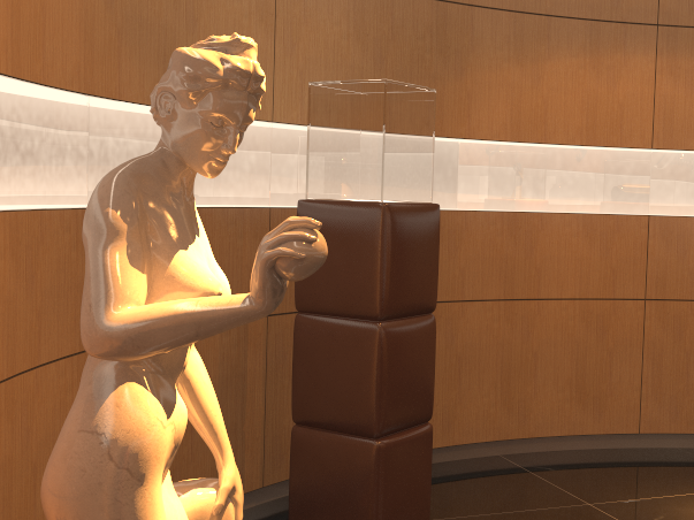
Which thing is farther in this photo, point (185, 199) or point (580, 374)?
point (580, 374)

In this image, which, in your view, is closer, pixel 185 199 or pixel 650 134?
pixel 185 199

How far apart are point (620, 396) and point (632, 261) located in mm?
828

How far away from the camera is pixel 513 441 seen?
6.07 meters

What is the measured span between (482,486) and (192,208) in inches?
148

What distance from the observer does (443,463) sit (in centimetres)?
584

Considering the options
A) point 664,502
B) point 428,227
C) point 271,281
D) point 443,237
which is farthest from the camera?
point 443,237

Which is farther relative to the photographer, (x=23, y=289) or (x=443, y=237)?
(x=443, y=237)

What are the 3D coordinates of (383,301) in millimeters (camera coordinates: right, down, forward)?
(152, 171, 4170)

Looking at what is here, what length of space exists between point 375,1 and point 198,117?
3562mm

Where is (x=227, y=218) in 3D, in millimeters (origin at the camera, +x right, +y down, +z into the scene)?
(-535, -189, 4617)

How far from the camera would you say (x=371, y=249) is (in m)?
4.16

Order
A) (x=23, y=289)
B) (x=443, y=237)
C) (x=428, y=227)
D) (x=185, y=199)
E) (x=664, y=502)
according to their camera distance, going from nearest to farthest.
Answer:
(x=185, y=199) → (x=23, y=289) → (x=428, y=227) → (x=664, y=502) → (x=443, y=237)

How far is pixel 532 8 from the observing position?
19.1ft

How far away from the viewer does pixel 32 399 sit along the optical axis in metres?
3.38

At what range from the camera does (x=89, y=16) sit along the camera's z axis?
365 cm

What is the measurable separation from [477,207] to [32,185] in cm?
302

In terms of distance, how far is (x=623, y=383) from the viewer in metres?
6.17

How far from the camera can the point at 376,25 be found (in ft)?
17.4

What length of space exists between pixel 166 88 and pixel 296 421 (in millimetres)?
2723

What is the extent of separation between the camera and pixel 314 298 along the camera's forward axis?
4.34m

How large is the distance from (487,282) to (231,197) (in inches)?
72.3

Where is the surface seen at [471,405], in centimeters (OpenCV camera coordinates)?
(72, 84, 586)
